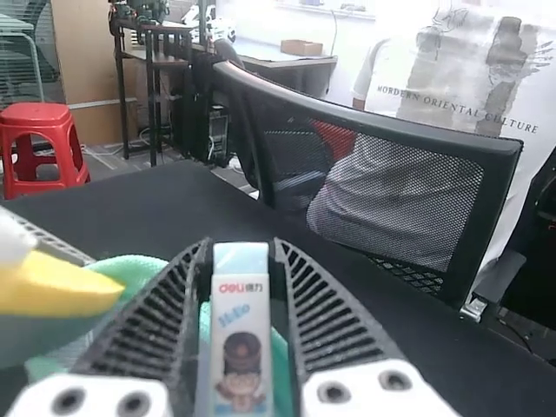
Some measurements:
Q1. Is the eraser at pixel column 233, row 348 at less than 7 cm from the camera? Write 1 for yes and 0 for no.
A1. 0

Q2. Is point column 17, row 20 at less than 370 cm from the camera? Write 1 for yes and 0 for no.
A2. 1

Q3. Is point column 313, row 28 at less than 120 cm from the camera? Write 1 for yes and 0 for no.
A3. 0

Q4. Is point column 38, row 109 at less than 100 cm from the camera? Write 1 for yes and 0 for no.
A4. 0

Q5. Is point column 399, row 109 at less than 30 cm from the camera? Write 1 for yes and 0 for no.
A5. 0

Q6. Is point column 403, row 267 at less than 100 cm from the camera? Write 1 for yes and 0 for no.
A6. 1

